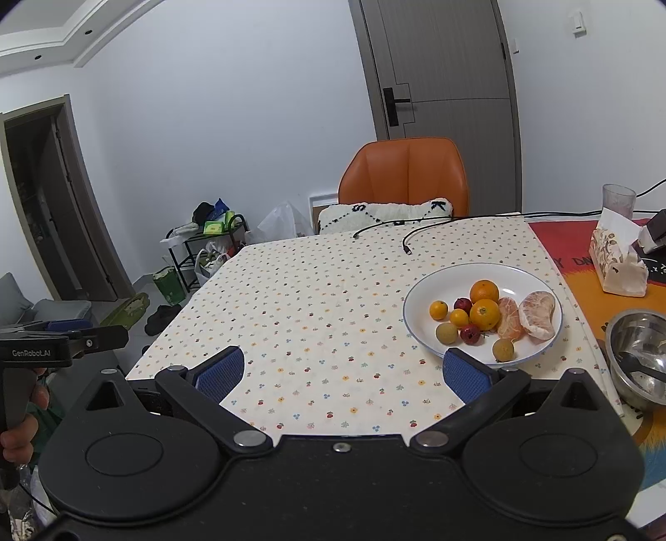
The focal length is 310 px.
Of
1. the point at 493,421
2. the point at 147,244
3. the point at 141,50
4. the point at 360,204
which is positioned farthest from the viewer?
the point at 147,244

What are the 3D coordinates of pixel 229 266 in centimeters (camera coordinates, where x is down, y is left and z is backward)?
(-1.9, 27.1, -71.2)

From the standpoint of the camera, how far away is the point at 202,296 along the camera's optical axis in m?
0.61

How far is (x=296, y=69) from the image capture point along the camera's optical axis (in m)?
1.56

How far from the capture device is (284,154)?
1856 millimetres

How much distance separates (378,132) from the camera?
1.70 meters

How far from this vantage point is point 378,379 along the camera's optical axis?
1.120 feet

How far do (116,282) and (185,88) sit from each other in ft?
6.23

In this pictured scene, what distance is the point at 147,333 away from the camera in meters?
1.84

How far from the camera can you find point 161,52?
4.987 feet

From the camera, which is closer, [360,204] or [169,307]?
[360,204]

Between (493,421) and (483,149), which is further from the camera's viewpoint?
(483,149)

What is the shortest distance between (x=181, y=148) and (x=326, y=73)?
1.17 metres

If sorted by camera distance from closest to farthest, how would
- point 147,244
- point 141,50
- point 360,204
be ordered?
point 360,204 < point 141,50 < point 147,244

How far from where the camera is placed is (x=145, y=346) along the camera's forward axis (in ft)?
5.22

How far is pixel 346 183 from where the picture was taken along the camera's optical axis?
43.00 inches

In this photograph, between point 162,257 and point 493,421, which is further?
point 162,257

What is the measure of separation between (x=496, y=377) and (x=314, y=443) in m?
0.06

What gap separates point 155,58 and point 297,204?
162.3 centimetres

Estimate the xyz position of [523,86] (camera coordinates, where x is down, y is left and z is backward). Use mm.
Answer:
(-1042, -1000, -1272)

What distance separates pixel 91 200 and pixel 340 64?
2.33 m

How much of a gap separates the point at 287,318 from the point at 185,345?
0.602 ft

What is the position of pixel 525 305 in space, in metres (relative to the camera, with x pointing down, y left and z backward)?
(0.037, -0.222, -0.329)
